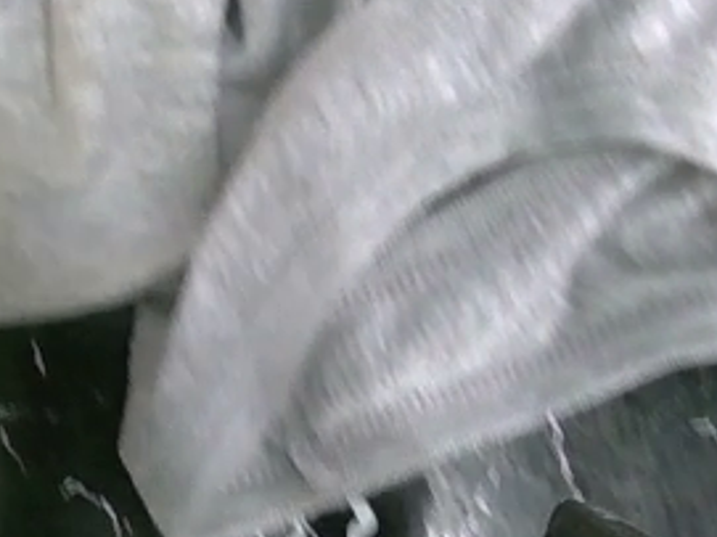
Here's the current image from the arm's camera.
Which one is more in the foreground, the point at (310,199) or the point at (662,279)? Answer: the point at (310,199)
What's the depth to the point at (80,133)? Answer: 18.7 cm
Depth to the point at (456,268), please. Answer: 19.4 cm
